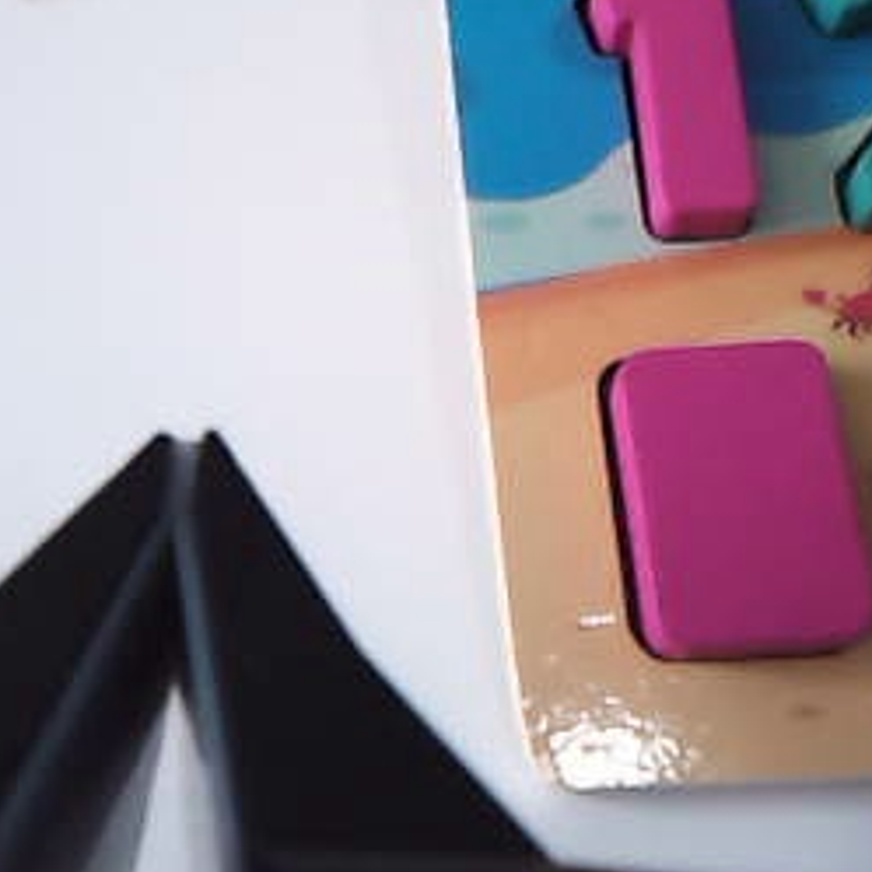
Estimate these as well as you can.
1. How much jaw opening does the pink rectangle @ 733,499 require?
(A) 3 cm (B) 5 cm
A
2. Estimate the distance between the camera and the pink rectangle @ 733,499.
(A) 31 cm (B) 18 cm
B
